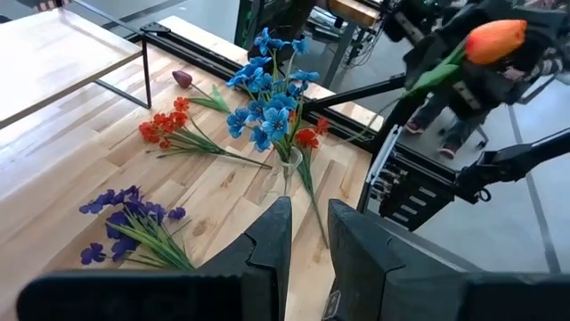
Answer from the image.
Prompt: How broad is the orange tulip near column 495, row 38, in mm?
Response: Just about 44 millimetres.

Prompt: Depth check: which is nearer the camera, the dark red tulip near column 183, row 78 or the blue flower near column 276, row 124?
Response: Should be the blue flower.

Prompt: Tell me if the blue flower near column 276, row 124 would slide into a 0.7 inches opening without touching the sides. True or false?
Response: false

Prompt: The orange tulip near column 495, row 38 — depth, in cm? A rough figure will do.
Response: 34 centimetres or so.

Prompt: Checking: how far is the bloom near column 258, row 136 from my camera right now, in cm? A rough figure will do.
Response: The camera is 34 centimetres from the bloom near column 258, row 136.

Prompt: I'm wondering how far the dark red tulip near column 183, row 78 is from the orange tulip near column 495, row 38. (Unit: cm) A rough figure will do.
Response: About 64 centimetres apart.

